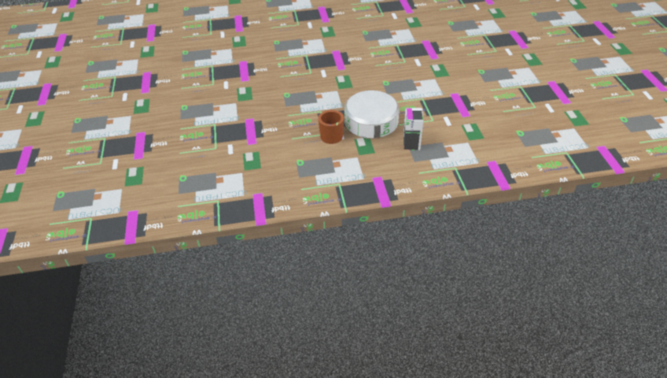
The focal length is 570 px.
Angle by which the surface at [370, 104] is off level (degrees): 0°
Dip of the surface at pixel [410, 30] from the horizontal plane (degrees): 0°
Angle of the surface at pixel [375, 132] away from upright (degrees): 0°
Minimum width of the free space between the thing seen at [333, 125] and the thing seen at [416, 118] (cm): 9.1 cm
